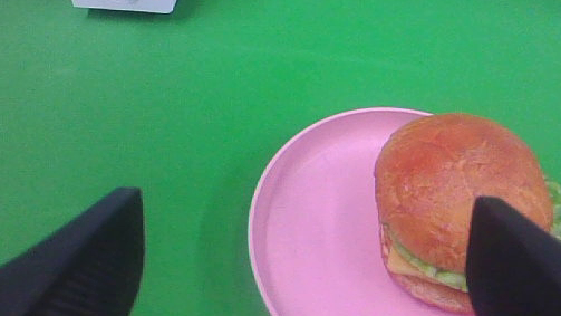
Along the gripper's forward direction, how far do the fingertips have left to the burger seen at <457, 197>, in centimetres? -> ~16.3 centimetres
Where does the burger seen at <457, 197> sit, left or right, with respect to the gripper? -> right
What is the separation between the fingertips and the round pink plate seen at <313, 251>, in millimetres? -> ~266 millimetres
